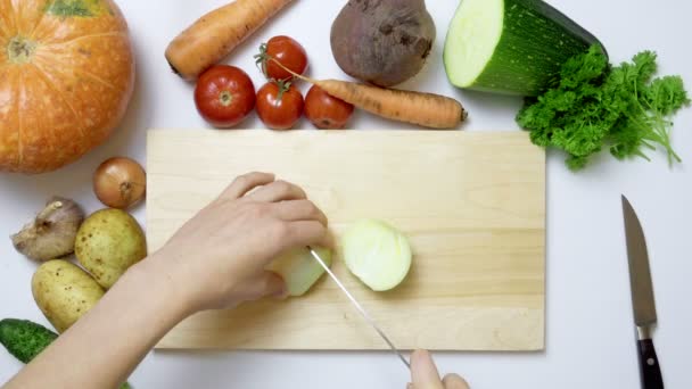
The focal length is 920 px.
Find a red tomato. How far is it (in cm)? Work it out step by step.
Position in the image: (224, 96)
Edge pixels: (223, 127), (225, 65)
Size in pixels = sqrt((225 - 223)^2 + (127 - 65)^2) = 62 px
True size ≈ 6.3 cm
Depth = focal length * true size / size in pixels = 920 * 6.3 / 62 = 93.5 cm
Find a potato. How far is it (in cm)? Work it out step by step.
Position in the image: (109, 245)
Edge pixels: (96, 280), (123, 210)
Size in pixels = sqrt((123 - 96)^2 + (280 - 210)^2) = 75 px
True size ≈ 7.5 cm
Depth = focal length * true size / size in pixels = 920 * 7.5 / 75 = 92.0 cm
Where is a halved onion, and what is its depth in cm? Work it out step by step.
Position in the image: (377, 254)
Edge pixels: (352, 226), (401, 282)
Size in pixels = sqrt((401 - 352)^2 + (282 - 226)^2) = 74 px
True size ≈ 7.4 cm
Depth = focal length * true size / size in pixels = 920 * 7.4 / 74 = 92.0 cm
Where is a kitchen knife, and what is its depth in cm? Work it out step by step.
Position in the image: (360, 308)
Edge pixels: (309, 247), (410, 369)
Size in pixels = sqrt((410 - 309)^2 + (369 - 247)^2) = 158 px
True size ≈ 15.8 cm
Depth = focal length * true size / size in pixels = 920 * 15.8 / 158 = 92.0 cm
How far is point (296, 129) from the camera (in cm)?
97.3
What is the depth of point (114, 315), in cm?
80.4
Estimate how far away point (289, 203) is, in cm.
89.9
